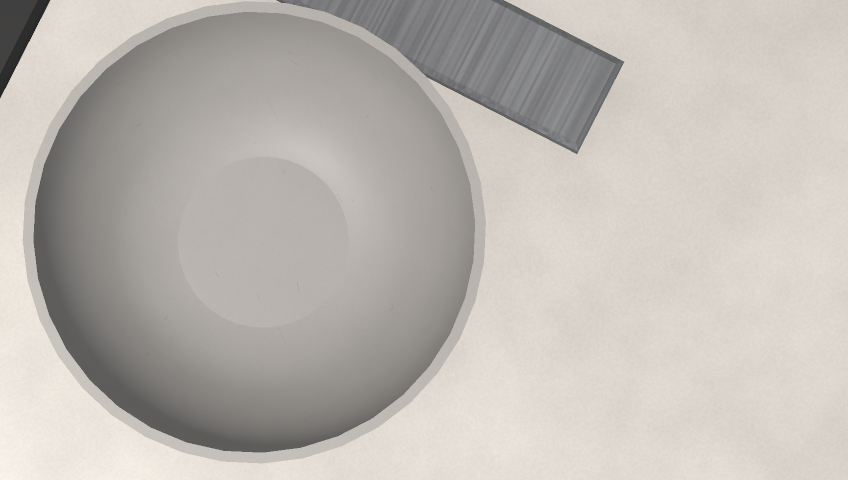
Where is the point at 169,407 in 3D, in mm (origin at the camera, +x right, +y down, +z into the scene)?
(-73, 48, 929)

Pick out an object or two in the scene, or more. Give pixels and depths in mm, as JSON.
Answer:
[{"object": "bowl", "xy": [254, 232], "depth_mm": 957}]

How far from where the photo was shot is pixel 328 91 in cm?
94.6

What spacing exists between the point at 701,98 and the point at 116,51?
0.177 metres

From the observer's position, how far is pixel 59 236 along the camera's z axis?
36.57 inches

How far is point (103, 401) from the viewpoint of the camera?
2.970 ft

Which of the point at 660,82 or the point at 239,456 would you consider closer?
the point at 239,456

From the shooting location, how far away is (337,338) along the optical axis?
95.3 centimetres

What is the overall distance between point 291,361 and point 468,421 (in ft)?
0.182

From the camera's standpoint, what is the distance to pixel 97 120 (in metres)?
0.931

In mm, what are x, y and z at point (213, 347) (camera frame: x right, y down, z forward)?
(-62, 32, 954)

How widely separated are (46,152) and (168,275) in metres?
0.066

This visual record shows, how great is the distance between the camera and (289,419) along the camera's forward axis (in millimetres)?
932

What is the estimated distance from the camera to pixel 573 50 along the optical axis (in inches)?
37.49

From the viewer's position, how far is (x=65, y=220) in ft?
3.057

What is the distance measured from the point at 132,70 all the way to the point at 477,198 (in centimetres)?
10.7
